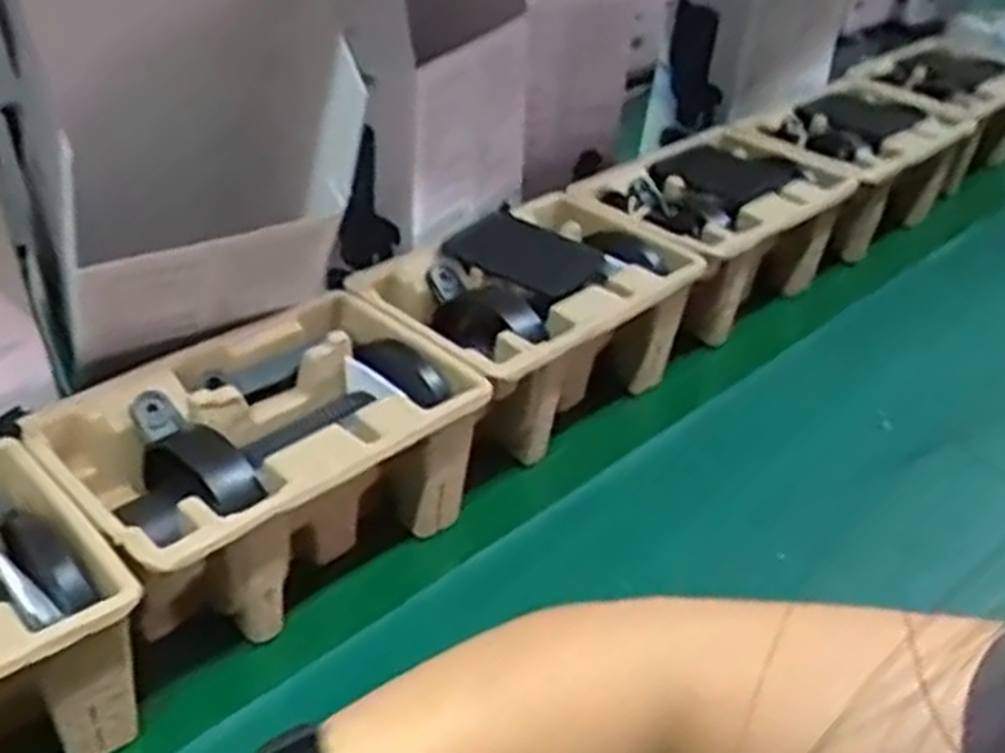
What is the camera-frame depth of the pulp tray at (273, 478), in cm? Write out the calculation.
Edges: (137, 613), (492, 387)
True size parallel to the image plane ≈ 24.9 cm
Size in the image = √((492 - 137)² + (613 - 387)²) = 421 px
Focal length ≈ 1000 px
Depth = focal length · true size / size in the image = 1000 · 24.9 / 421 = 59.1 cm
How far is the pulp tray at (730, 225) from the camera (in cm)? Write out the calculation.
Edges: (566, 192), (857, 182)
True size parallel to the image plane ≈ 25.2 cm
Size in the image = √((857 - 566)² + (192 - 182)²) = 291 px
Depth = focal length · true size / size in the image = 1000 · 25.2 / 291 = 86.6 cm
